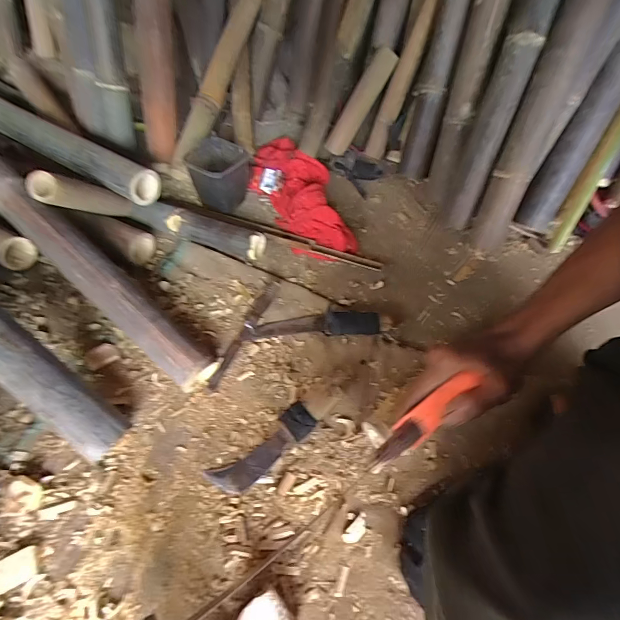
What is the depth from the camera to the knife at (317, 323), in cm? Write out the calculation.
Edges: (251, 328), (385, 323)
True size across the line of sight ≈ 25.9 cm
Apparent size = sqrt((385 - 251)^2 + (328 - 323)^2) = 134 px
Focal length ≈ 350 px
Distance from the camera = focal length * true size / apparent size = 350 * 25.9 / 134 = 67.6 cm
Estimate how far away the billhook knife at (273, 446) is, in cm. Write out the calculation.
Edges: (217, 486), (341, 390)
True size across the line of sight ≈ 24.8 cm
Apparent size = sqrt((341 - 217)^2 + (486 - 390)^2) = 157 px
Distance from the camera = focal length * true size / apparent size = 350 * 24.8 / 157 = 55.3 cm
